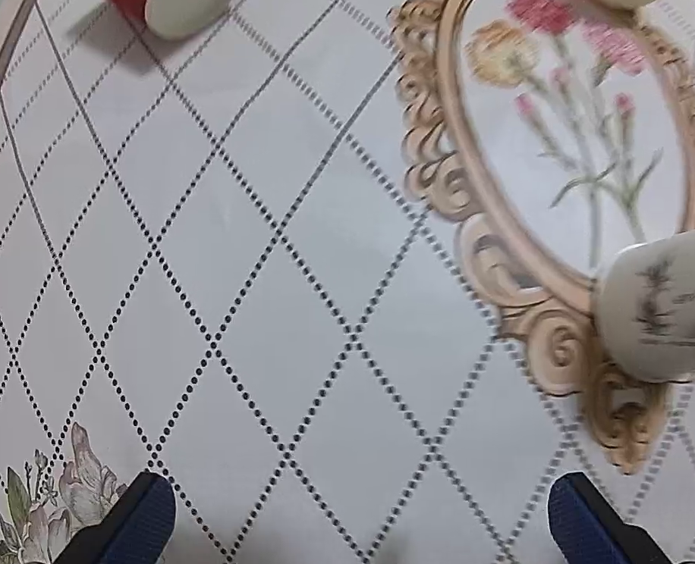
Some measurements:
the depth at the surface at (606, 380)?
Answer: Approx. 8.0 in
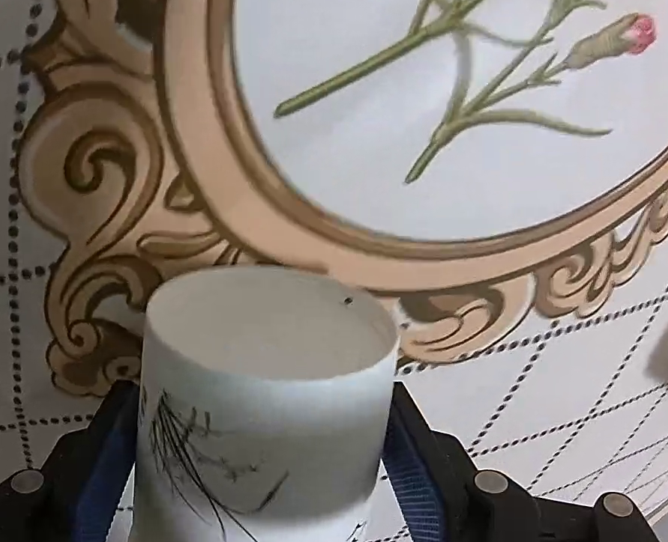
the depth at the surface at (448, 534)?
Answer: Approx. 2.7 in
